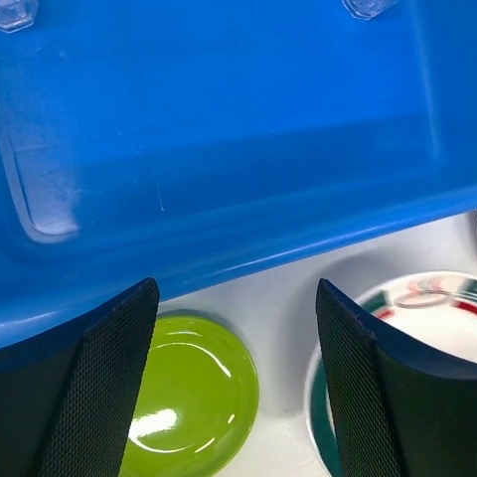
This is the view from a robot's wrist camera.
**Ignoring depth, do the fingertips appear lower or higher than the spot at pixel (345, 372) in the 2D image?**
higher

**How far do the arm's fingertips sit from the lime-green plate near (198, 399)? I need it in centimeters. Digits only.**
23.1

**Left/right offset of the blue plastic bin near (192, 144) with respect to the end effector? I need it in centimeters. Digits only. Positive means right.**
-4.7

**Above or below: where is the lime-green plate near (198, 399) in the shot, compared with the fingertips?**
below

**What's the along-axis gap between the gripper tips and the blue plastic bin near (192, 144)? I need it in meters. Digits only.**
0.204

